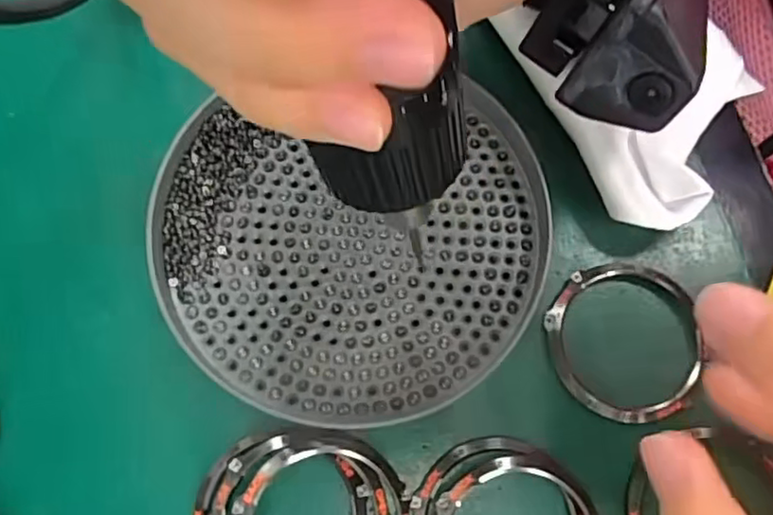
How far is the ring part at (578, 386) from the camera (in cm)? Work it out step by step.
Opposite edges: (624, 262), (625, 425)
Actual size ≈ 4.9 cm
Size in the image = √((625 - 624)² + (425 - 262)²) = 163 px
Focal length ≈ 640 px
Distance = focal length · actual size / size in the image = 640 · 4.9 / 163 = 19.2 cm
